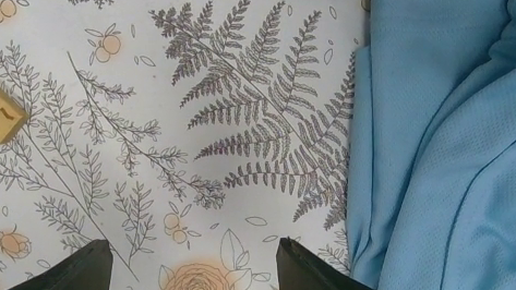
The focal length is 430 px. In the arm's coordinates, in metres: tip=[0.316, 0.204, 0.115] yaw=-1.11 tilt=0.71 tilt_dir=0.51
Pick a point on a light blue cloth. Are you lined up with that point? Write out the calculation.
Light blue cloth: at (447, 207)
Spot straight below the gripper: (203, 198)
Gap right in the image ≈ 0.125 m
Gap up in the image ≈ 0.000 m
Image right, in the arm's axes = (cos(yaw), sin(yaw)) = (cos(-1.11), sin(-1.11)) = (0.445, -0.896)
Image up, in the arm's axes = (-sin(yaw), cos(yaw)) = (0.896, 0.445)
Move = gap right × image right + gap up × image up = 0.125 × (0.445, -0.896) + 0.000 × (0.896, 0.445) = (0.056, -0.112) m
Goal = tip + move = (0.316, 0.204) + (0.056, -0.112) = (0.372, 0.092) m
Distance to move = √(0.056² + (-0.112)²) = 0.125 m
Lined up (within 0.02 m)? 0.125 ≥ 0.02, so no
